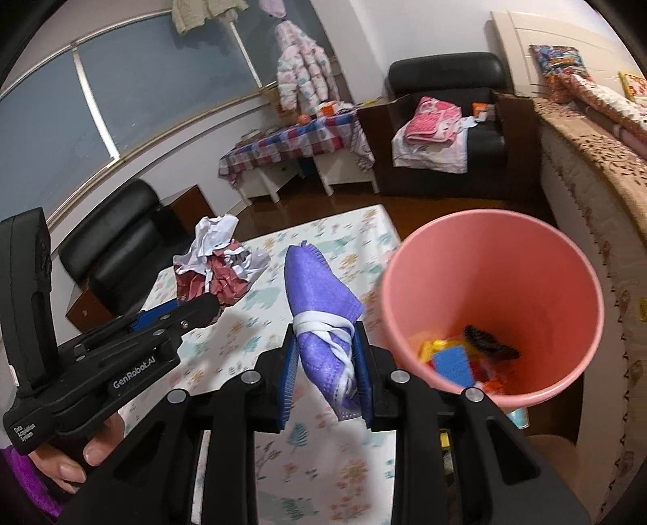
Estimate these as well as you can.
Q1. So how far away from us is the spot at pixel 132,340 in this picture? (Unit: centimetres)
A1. 8.8

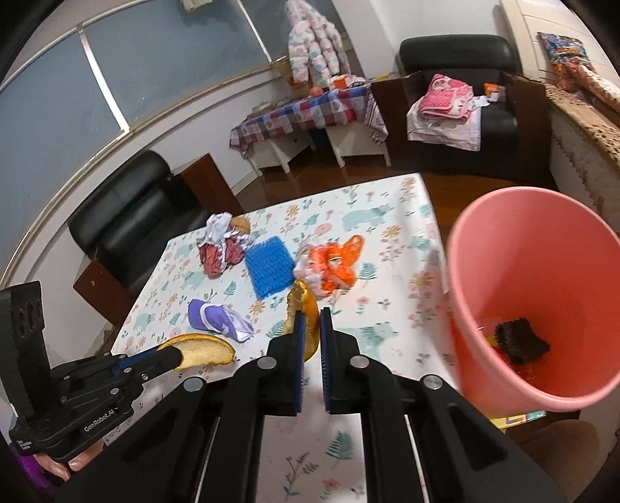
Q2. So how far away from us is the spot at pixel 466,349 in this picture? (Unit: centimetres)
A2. 13.2

